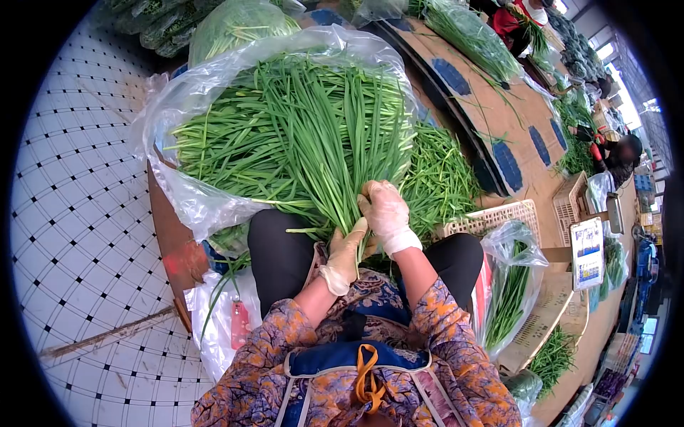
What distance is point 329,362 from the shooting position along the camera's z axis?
237mm

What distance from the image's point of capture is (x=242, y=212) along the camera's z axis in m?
0.379

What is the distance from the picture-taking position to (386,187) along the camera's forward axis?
36.6cm

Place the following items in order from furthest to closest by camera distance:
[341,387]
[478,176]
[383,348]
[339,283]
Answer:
[478,176], [339,283], [383,348], [341,387]

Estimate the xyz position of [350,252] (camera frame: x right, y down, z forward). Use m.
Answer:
(0.009, 0.044, 0.368)

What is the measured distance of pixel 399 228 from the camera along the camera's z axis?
1.147 feet

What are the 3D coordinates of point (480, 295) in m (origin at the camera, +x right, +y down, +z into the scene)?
(0.410, 0.209, 0.552)

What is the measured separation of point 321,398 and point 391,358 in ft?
0.363

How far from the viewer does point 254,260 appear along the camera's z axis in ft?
1.361

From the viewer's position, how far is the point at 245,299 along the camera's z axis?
520mm

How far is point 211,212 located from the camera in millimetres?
319

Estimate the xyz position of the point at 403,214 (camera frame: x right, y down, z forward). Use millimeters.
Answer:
(98, -20, 364)

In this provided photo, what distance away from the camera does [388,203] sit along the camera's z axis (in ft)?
1.166

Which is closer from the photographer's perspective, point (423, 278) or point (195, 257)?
point (423, 278)

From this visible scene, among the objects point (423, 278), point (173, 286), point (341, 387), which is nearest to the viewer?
point (341, 387)

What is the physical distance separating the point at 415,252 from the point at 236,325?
0.558 m

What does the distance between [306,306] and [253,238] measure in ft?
0.580

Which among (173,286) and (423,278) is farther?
(173,286)

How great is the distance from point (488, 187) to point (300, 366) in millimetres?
973

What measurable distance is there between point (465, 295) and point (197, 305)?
73.8 centimetres

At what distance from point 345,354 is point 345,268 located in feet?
0.495

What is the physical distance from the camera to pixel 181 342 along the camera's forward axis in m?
0.614

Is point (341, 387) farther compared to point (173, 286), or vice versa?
point (173, 286)
